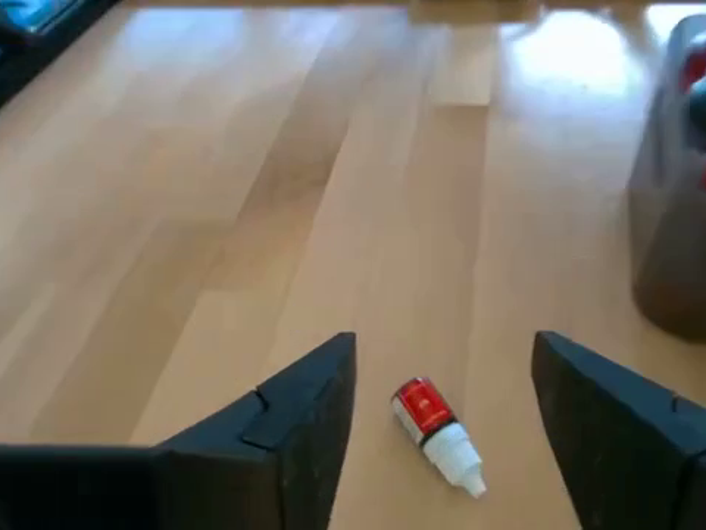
Operator: If I'm looking through this camera, how far away is the small red bottle at (434, 427)? Answer in mm.
Robot: 180 millimeters
Operator: Point (247, 103) vs point (41, 46): is the first one farther from the camera? Answer yes or no.
Robot: No
Operator: Point (536, 162) to the small red bottle at (434, 427), how far? Answer in mm.
Robot: 183 millimeters
Operator: point (556, 199) or point (359, 139) nearer to camera
Robot: Point (556, 199)
Operator: Tell me the distance between the camera and point (256, 242). Answer in mm.
Robot: 271 millimeters
Operator: So how far away from us is point (441, 180) in this picture? Answer in mm.
Robot: 286 millimeters
Operator: Tell me how far into the scene point (536, 162) sits, measured from the camera. Answer in mm.
Robot: 286 millimeters
